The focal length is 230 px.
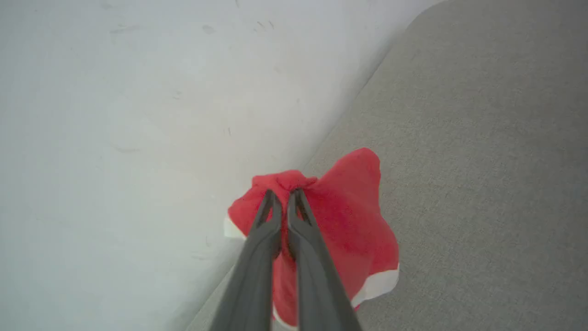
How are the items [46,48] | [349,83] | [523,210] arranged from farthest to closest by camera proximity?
[349,83] > [523,210] > [46,48]

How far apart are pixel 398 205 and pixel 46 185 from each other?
1.499 ft

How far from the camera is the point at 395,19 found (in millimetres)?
547

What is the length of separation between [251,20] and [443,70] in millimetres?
386

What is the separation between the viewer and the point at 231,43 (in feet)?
1.08

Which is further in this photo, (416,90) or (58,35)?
(416,90)

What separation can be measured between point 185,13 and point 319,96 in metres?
0.29

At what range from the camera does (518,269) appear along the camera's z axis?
0.23 meters

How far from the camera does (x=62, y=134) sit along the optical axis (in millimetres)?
251

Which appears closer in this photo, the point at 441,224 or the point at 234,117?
the point at 441,224

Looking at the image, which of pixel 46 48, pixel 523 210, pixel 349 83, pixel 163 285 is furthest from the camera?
pixel 349 83

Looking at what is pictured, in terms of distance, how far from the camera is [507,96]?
14.12 inches

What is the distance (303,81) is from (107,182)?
1.181 feet

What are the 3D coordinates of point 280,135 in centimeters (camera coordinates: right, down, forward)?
(-2.4, -5.0, 47.1)

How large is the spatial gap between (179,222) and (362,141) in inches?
14.43

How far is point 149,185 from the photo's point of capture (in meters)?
0.34

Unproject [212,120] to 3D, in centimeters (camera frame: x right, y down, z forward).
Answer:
(-12.8, -6.3, 36.3)

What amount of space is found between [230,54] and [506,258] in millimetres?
437

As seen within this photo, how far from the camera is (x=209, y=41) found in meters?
0.31

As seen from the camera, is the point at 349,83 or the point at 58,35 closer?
the point at 58,35

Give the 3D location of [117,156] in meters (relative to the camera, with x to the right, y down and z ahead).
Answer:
(-0.233, -0.006, 0.298)

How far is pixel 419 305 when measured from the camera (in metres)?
0.25

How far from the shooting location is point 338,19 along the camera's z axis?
43.7cm
